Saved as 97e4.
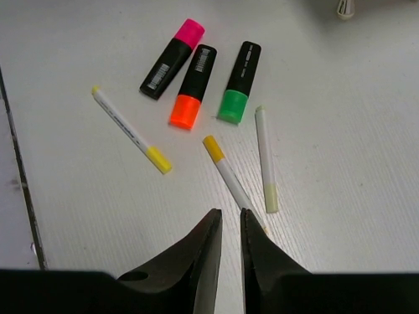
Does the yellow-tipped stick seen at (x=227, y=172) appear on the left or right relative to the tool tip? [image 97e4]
left
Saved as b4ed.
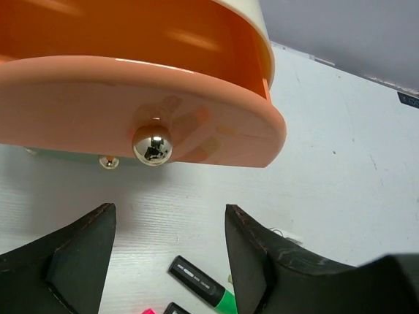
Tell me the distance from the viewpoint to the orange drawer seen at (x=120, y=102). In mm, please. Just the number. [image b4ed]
133
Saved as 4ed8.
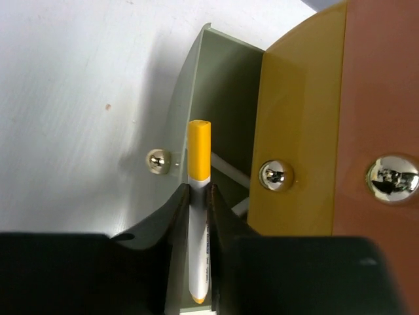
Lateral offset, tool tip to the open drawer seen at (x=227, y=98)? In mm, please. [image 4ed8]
22 to the right
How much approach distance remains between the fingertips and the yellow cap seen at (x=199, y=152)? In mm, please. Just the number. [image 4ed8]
7
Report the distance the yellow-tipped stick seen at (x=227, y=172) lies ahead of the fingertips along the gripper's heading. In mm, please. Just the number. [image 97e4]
149
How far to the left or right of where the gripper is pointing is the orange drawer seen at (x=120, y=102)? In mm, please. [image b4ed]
22 to the left
